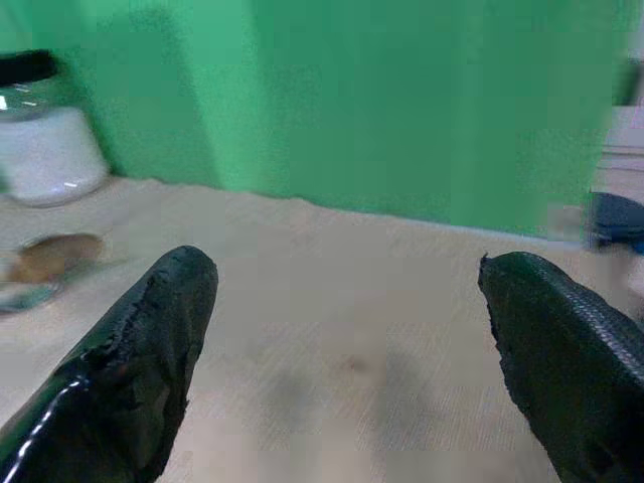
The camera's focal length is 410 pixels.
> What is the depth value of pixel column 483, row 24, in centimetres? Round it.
24 centimetres
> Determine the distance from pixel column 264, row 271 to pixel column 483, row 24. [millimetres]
208 millimetres
